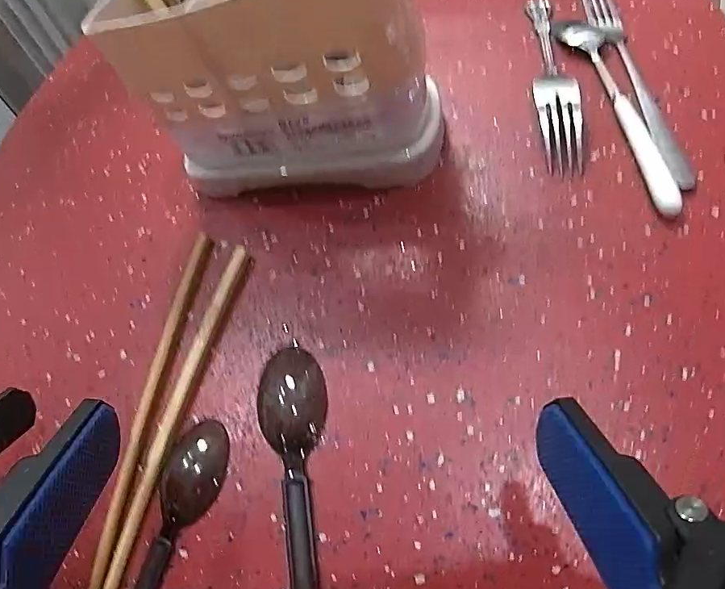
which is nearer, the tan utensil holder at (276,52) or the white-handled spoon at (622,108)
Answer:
the tan utensil holder
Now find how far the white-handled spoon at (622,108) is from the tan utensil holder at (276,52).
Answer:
7.5 inches
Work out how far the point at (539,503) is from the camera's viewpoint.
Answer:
6.7 inches
